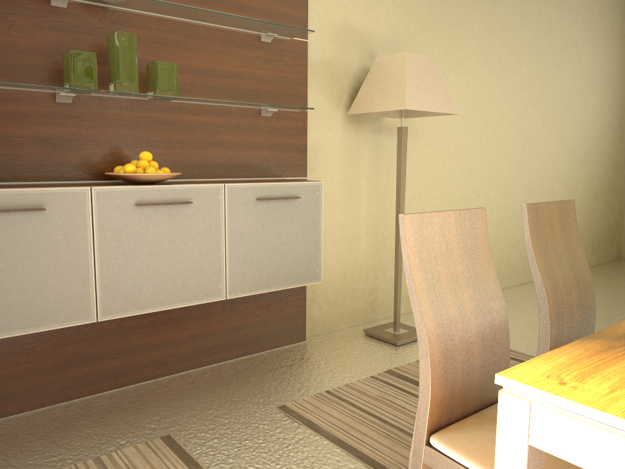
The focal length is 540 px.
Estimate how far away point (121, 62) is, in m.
2.353
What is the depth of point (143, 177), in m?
2.470
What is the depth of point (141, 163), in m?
2.405
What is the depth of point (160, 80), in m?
2.490
